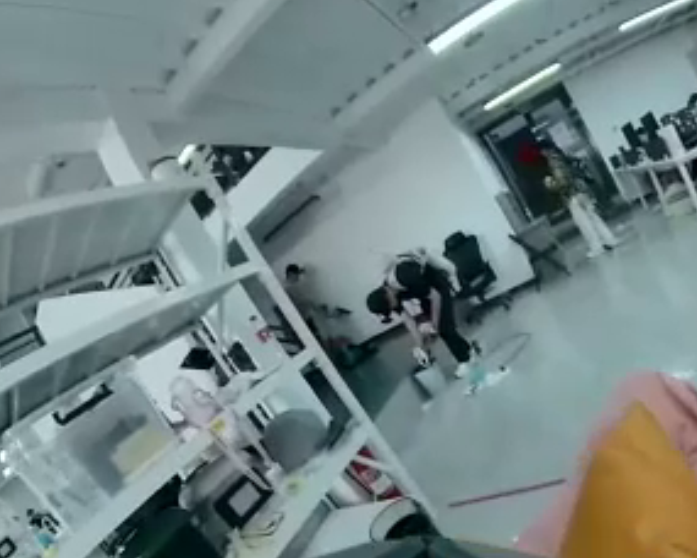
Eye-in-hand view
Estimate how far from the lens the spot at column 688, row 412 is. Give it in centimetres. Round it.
24 centimetres.

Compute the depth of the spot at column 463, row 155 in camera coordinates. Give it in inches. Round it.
177 inches.

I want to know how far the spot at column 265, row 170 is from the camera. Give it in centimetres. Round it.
457 centimetres.

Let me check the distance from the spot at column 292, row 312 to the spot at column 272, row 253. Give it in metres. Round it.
4.41 metres.

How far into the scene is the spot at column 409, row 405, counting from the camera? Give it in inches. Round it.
113 inches.

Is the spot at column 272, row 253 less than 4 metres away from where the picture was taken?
No.

